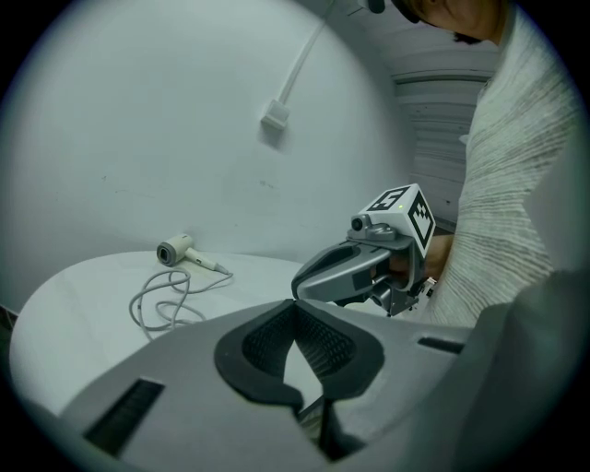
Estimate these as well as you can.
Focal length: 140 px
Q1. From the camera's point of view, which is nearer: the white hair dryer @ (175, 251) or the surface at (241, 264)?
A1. The white hair dryer @ (175, 251).

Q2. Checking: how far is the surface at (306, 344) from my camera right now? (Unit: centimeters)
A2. 8.9 cm.

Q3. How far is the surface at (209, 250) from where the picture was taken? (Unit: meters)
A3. 0.485 m.

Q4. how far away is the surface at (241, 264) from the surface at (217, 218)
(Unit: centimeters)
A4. 19.2 cm.

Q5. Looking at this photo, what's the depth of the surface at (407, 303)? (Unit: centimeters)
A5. 15.3 cm.

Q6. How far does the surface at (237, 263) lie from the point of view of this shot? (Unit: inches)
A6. 19.5 in.

